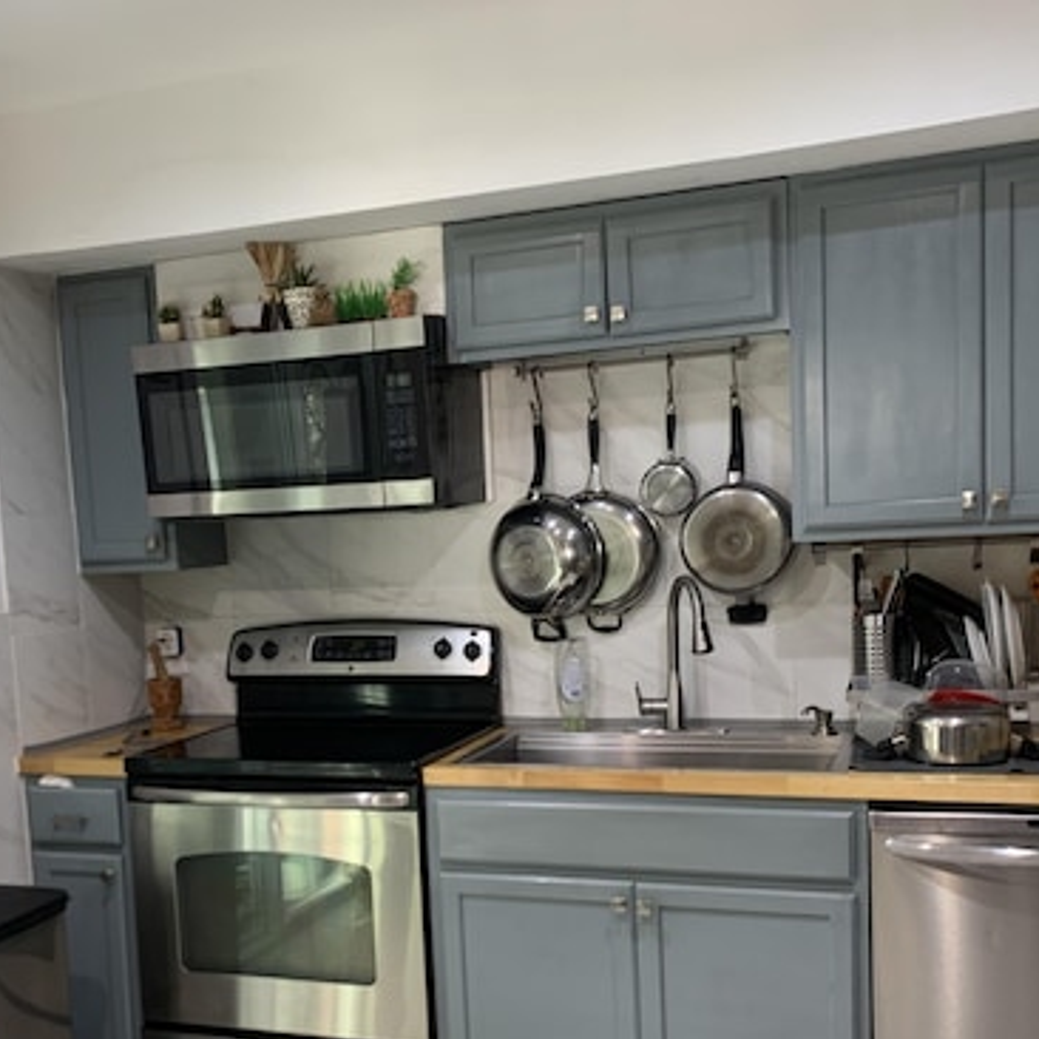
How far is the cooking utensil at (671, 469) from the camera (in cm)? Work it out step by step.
Endpoints: (674, 359), (643, 508)
Physical size ~ 37.1 cm
Size in the image = sqrt((674 - 643)**2 + (508 - 359)**2) = 152 px
Focal length ~ 1360 px
Distance from the camera = focal length * physical size / size in the image = 1360 * 37.1 / 152 = 331.9 cm
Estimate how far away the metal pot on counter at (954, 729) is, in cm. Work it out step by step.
Endpoints: (899, 729), (1013, 729)
Physical size ~ 22.7 cm
Size in the image = 1013 - 899 = 114 px
Distance from the camera = focal length * physical size / size in the image = 1360 * 22.7 / 114 = 270.8 cm
